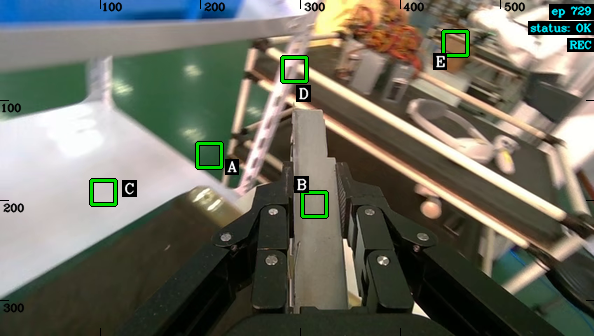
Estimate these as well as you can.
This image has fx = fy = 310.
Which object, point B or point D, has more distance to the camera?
point D
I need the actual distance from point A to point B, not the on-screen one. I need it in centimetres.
166.5
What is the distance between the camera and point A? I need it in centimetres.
173.2
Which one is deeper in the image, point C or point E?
point E
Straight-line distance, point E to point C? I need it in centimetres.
395.9
